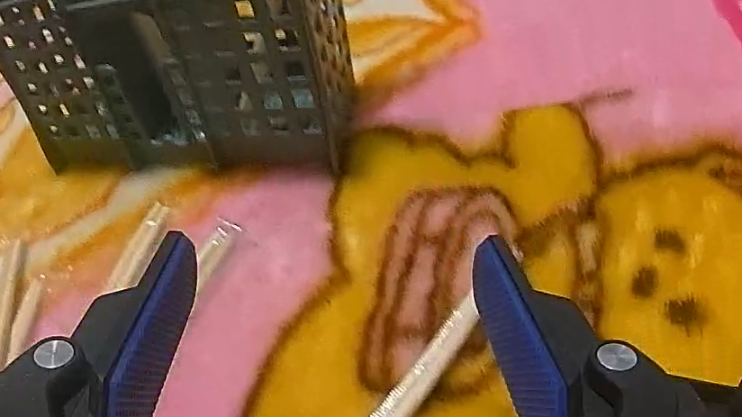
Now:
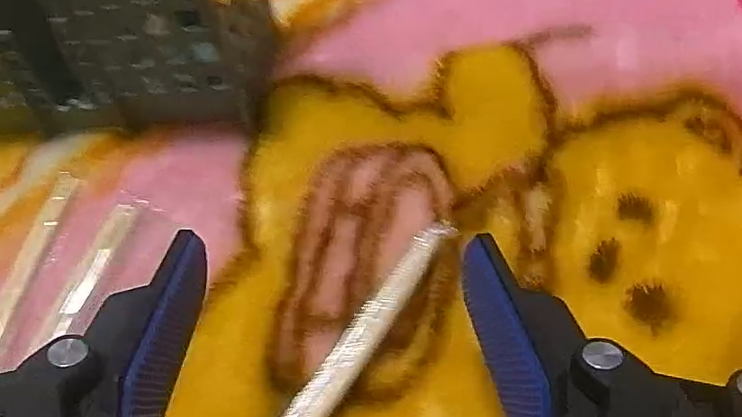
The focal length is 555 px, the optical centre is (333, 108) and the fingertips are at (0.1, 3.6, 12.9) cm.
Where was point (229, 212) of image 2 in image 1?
[319, 240]
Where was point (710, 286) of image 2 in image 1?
[732, 302]
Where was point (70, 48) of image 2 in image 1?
[174, 87]
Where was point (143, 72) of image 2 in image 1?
[241, 114]
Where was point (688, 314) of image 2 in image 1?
[714, 324]
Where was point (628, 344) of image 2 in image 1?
[644, 346]
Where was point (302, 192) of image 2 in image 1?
[386, 224]
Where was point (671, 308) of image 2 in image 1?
[700, 319]
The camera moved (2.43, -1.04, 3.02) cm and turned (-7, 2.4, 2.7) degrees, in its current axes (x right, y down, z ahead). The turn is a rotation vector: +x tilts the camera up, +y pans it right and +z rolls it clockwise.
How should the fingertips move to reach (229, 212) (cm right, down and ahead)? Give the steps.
In image 1: (319, 240)
Lens distortion: small
Without the rotation = (319, 240) rotated by (7, -2.4, -2.7) degrees = (301, 171)
Disparity in x = 301 - 229 = 72 px
Pixels from centre = 301 - 333 = -32 px
Depth = (focal length × move right - pixels from centre × move ahead) / disparity = (555 × 2.43 - (-32) × 3.02) / 72 = (1348.65 - (-96.64)) / 72 = 1445.29 / 72 = 20.1 cm
Right of the camera = (x - centre x) × depth / focal length = (229 - 333) × 20.1 / 555 = -3.8 cm
Down from the camera = (y - centre y) × depth / focal length = (212 - 108) × 20.1 / 555 = 3.8 cm
From the fingertips = (right, down, depth) - fingertips = (-3.8, 3.8, 20.1) - (0.1, 3.6, 12.9) = (-3.9, 0.2, 7.2) cm
Would closing now pinch that exact spot? no
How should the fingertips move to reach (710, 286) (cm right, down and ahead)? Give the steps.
In image 1: (732, 302)
Lens distortion: too large to triangulate
Estimated depth ≈ 12.4 cm
Right of the camera ≈ 10.7 cm
Down from the camera ≈ 5.0 cm
From the fingertips = (right, down, depth) - fingertips = (10.7, 5.0, 12.4) - (0.1, 3.6, 12.9) = (10.6, 1.4, -0.5) cm
Would closing now pinch that exact spot? no
